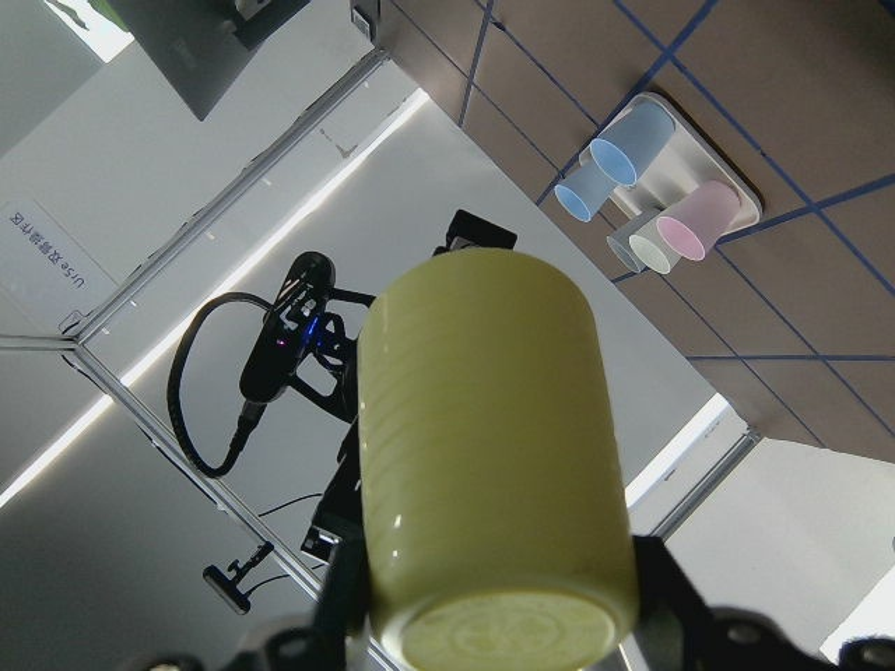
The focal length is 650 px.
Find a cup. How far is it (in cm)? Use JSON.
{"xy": [629, 146], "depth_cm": 78.4}
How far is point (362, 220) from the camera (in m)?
2.610
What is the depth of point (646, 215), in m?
1.010
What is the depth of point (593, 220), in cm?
124.9
